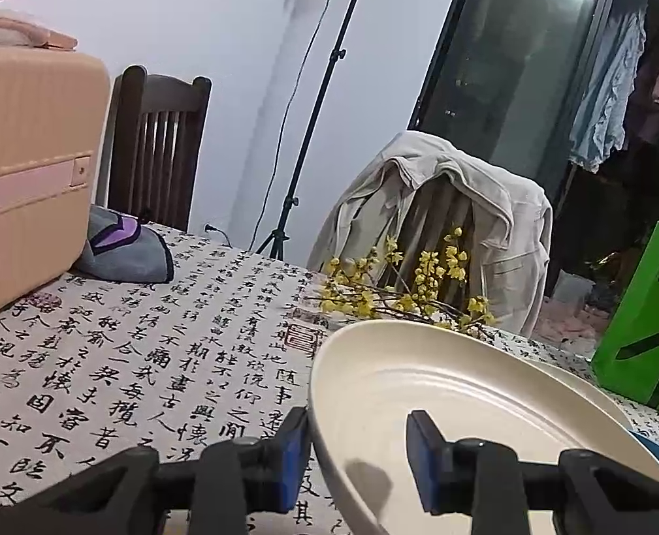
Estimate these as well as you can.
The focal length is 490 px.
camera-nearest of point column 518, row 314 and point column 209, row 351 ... Point column 209, row 351.
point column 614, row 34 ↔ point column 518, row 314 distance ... 2.15m.
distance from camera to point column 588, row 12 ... 1.81m.
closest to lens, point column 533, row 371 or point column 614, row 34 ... Point column 533, row 371.
